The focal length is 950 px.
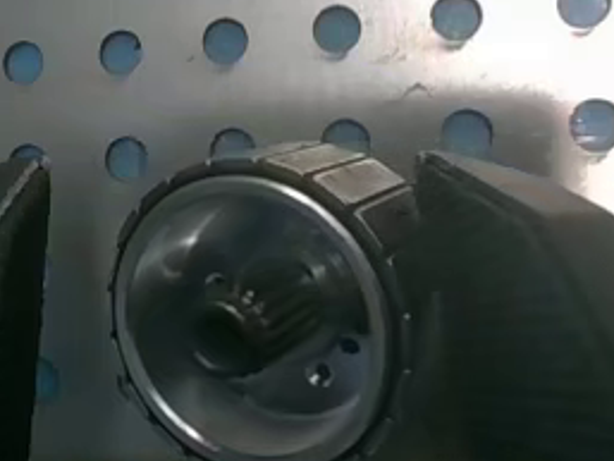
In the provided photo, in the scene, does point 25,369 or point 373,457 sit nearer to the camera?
point 25,369

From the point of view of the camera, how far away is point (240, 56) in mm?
126

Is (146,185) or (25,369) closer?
(25,369)

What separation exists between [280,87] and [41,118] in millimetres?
35

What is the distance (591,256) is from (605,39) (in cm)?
4.3

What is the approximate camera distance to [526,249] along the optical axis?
0.089 m

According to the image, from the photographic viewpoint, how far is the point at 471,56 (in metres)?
0.121

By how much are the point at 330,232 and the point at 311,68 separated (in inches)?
1.08

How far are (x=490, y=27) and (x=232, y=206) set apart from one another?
0.040 meters

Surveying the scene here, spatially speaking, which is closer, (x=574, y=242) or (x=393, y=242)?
(x=574, y=242)

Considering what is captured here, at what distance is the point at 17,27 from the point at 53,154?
1.9cm

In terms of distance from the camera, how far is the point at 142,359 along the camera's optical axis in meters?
0.112

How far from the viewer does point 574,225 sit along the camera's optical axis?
0.092 metres

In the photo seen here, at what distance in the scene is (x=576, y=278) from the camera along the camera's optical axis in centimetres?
8.1

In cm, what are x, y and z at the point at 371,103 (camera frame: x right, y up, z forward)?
(0.8, 1.6, 12.2)

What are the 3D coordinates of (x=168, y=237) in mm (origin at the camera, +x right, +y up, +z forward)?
(-16, -1, 111)

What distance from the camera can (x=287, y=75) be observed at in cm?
12.4

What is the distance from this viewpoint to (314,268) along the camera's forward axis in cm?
10.7

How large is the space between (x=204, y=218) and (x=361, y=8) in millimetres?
35

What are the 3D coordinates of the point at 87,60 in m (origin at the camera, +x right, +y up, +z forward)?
(-0.031, 0.024, 0.128)

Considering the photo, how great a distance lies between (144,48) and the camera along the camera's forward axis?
127mm
